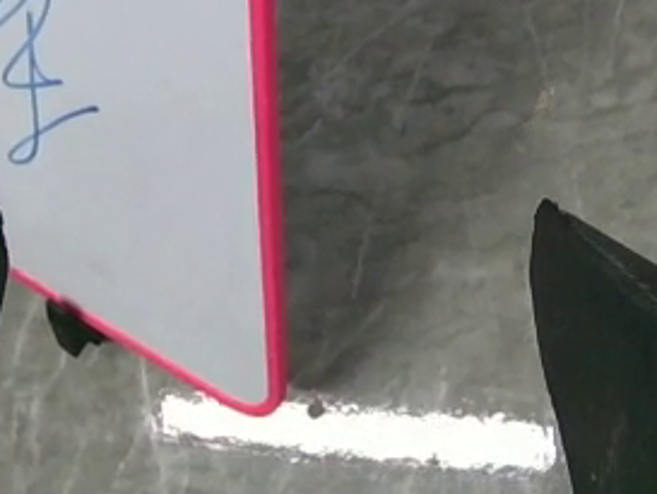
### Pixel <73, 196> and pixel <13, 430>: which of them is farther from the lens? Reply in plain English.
Farther: pixel <13, 430>

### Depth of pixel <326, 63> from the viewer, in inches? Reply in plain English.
I'd estimate 16 in.

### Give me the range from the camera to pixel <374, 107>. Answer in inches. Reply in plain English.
Estimated at 16 in.

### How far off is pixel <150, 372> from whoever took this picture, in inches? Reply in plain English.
I'd say 18 in.

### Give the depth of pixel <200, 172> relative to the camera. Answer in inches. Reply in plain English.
Somewhere near 12 in.

